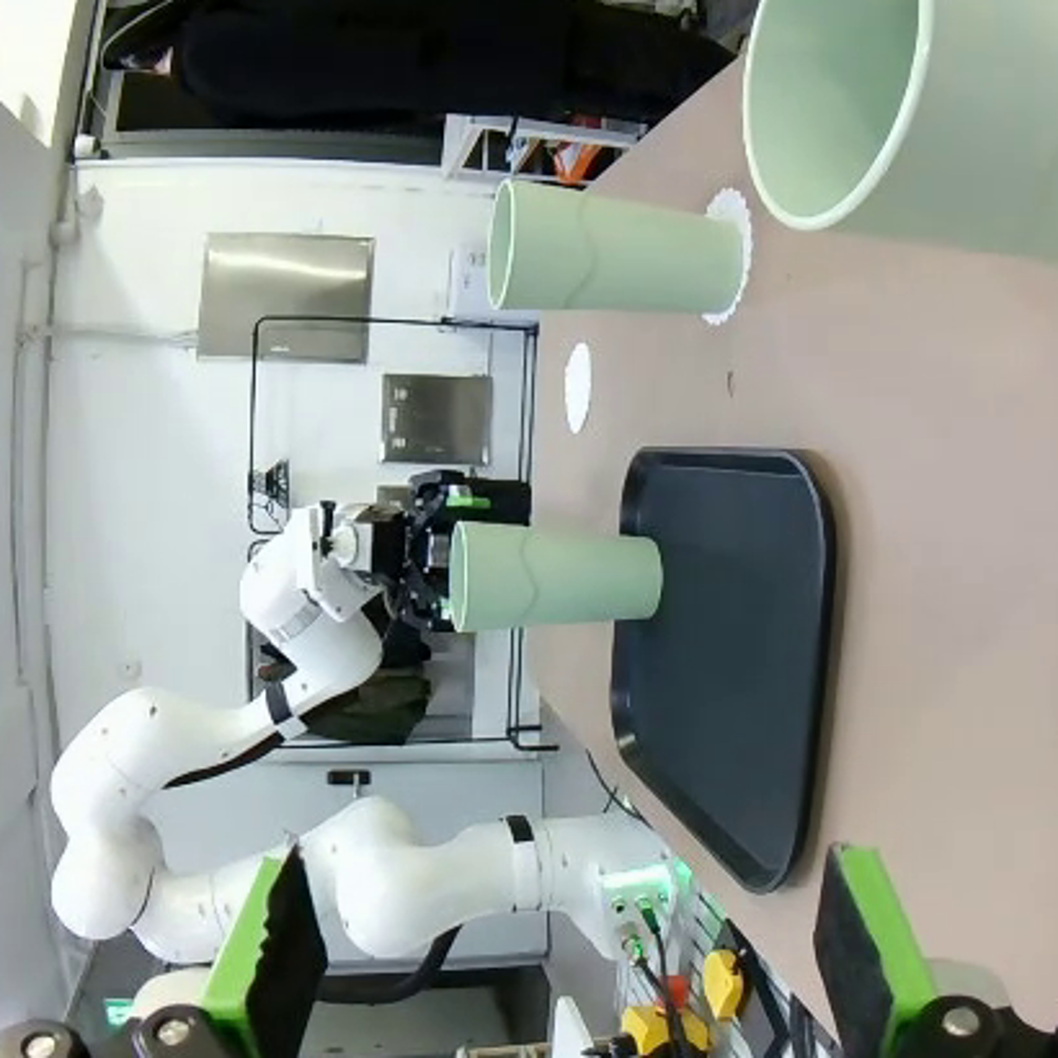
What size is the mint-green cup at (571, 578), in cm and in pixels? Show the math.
True size ≈ 16.5 cm
Edge pixels: (450, 578), (661, 578)
Apparent size = 661 − 450 = 211 px
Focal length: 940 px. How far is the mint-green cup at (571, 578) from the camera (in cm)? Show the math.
Depth = focal length × true size / apparent size = 940 × 16.5 / 211 = 73.5 cm
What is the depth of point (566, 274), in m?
0.557
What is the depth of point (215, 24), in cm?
185.5
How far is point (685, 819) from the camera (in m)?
0.654
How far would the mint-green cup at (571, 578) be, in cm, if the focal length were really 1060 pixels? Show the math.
Depth = focal length × true size / apparent size = 1060 × 16.5 / 211 = 82.9 cm
